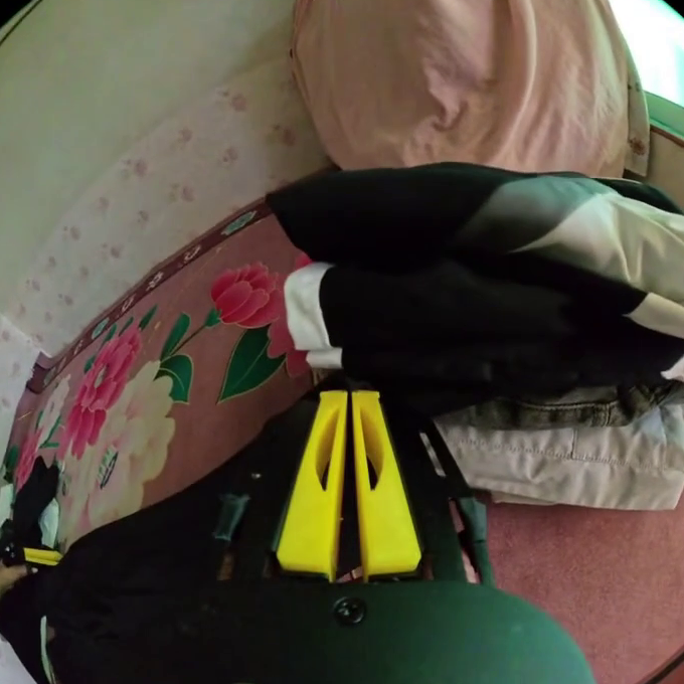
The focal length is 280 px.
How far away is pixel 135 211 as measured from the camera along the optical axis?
1251 millimetres

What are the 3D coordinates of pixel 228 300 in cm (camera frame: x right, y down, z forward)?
(-34.7, -13.6, 84.1)

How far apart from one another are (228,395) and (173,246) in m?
1.32

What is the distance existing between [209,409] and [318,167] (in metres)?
1.31

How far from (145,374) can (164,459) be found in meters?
0.39

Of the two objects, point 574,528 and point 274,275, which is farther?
point 274,275

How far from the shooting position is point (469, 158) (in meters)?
0.51

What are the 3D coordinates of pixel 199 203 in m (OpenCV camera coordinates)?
(-0.744, -0.762, 1.338)

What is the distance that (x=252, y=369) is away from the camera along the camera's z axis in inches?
23.63

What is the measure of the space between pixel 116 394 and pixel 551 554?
1208mm

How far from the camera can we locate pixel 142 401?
2.309ft

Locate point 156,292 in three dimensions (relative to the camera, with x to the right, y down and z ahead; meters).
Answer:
(-0.909, -0.278, 1.236)

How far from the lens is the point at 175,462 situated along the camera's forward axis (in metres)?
0.51

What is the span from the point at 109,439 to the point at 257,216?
3.646ft

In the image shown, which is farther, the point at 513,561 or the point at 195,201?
the point at 195,201

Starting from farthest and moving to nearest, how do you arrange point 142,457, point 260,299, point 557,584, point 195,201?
point 195,201 > point 260,299 > point 142,457 > point 557,584

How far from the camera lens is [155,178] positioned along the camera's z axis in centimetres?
117.5

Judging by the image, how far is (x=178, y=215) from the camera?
4.410ft

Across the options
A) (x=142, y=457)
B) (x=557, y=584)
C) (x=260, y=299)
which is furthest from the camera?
(x=260, y=299)

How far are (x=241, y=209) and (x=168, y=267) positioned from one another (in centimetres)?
51.0

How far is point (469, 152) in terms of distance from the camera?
19.81 inches

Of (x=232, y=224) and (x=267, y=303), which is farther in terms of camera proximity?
(x=232, y=224)

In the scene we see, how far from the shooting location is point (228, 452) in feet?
1.57
